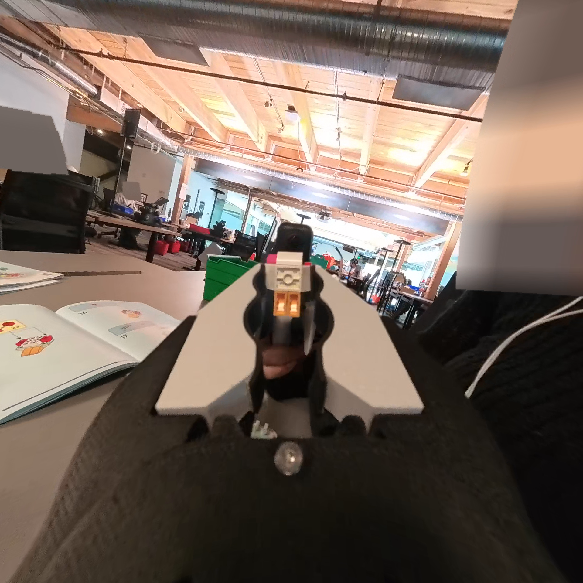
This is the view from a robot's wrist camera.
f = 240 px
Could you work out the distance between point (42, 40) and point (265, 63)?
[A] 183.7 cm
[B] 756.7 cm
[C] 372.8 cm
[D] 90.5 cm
[C]
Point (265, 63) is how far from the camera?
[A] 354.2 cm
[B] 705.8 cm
[A]
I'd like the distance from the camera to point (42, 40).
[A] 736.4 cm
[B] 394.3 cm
[B]
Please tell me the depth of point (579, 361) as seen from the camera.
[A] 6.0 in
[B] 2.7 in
[A]
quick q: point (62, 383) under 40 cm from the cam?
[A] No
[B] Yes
[B]
